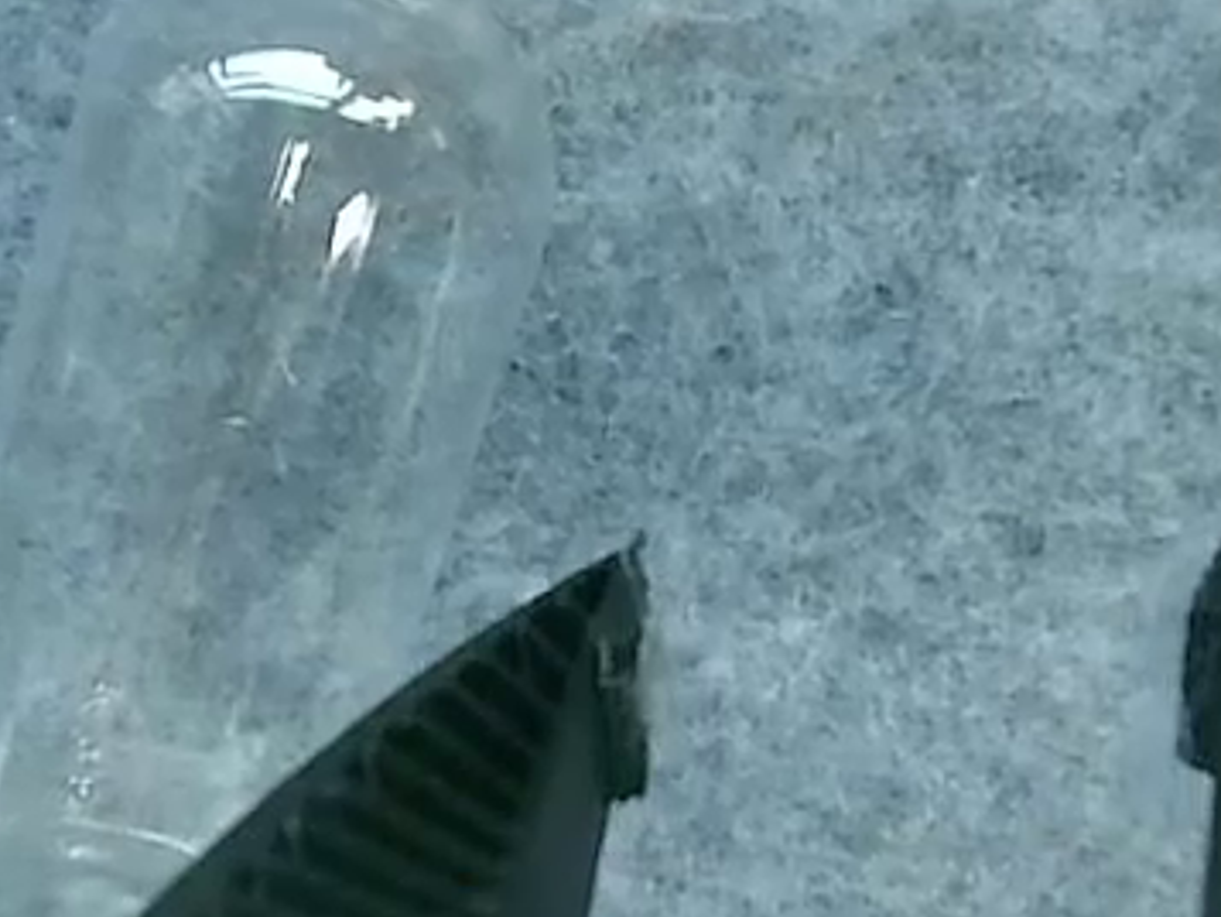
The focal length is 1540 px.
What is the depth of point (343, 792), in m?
0.10
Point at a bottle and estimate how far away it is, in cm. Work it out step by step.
Pixel: (295, 220)
Endpoints: (5, 352), (457, 489)
Span in the image = sqrt((457 - 5)^2 + (489 - 352)^2) = 472 px
True span ≈ 5.0 cm
Distance from the camera = focal length * true span / span in the image = 1540 * 5.0 / 472 = 16.3 cm
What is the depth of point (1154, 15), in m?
0.15
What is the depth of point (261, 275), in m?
0.16
